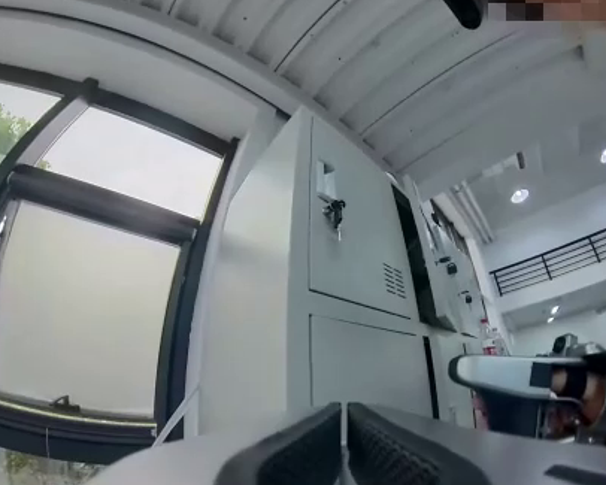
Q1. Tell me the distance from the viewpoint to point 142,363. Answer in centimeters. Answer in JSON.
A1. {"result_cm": 70.8}

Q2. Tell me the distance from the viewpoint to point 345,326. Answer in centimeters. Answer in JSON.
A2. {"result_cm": 27.4}

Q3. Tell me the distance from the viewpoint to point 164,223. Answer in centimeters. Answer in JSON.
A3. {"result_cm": 90.7}

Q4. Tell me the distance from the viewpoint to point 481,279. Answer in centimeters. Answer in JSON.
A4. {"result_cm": 515.0}

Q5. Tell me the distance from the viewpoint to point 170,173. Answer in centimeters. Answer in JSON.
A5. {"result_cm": 114.5}

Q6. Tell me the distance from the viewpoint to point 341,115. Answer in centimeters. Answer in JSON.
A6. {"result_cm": 154.4}

